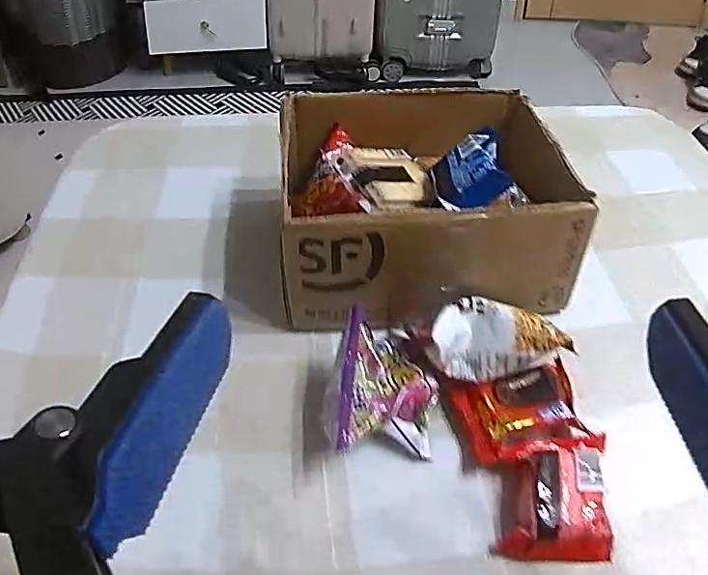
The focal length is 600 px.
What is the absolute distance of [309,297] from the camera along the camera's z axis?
412mm

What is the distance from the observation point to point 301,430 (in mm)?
379

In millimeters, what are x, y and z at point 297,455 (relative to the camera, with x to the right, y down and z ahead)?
(-37, 107, 367)

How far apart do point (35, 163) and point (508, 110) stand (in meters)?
1.268

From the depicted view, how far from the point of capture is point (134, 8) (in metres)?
1.557

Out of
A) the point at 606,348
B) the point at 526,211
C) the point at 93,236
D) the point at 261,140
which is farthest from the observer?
the point at 261,140

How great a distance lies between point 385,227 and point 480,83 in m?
1.397

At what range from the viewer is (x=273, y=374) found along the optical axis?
410mm

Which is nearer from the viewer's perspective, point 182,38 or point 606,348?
point 606,348

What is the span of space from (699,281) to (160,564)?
17.99 inches

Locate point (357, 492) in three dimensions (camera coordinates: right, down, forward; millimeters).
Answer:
(-1, 125, 349)

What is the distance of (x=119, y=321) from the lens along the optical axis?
43.8 cm

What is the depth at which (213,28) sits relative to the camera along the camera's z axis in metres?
1.511

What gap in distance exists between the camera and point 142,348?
0.422m

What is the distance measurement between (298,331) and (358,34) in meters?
1.303

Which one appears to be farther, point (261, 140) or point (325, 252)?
point (261, 140)

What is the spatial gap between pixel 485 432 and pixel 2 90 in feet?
5.953

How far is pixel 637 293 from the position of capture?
1.479 feet

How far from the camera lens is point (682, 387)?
101 millimetres

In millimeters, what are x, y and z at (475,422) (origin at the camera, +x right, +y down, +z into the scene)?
(73, 87, 365)

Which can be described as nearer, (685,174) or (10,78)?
(685,174)

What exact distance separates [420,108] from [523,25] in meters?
1.775

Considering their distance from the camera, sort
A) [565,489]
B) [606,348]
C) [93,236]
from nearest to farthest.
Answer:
[565,489] < [606,348] < [93,236]
